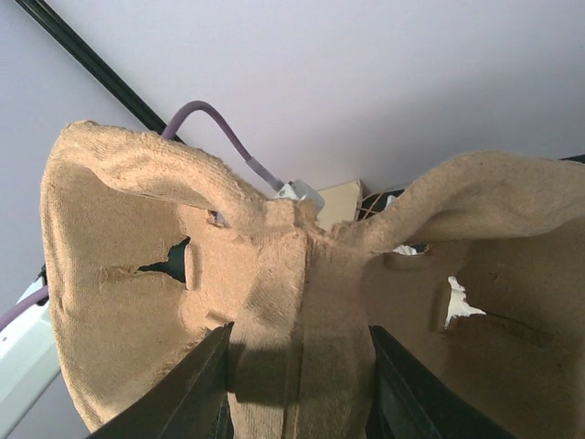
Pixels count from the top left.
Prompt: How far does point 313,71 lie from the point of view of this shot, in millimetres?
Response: ~648 mm

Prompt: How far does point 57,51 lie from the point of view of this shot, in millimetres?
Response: ~738 mm

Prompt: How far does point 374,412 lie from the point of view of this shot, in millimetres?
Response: ~82 mm

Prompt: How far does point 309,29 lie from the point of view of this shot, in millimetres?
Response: ~588 mm

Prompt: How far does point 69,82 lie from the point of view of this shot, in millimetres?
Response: ~748 mm

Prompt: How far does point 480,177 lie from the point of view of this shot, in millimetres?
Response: ~68 mm

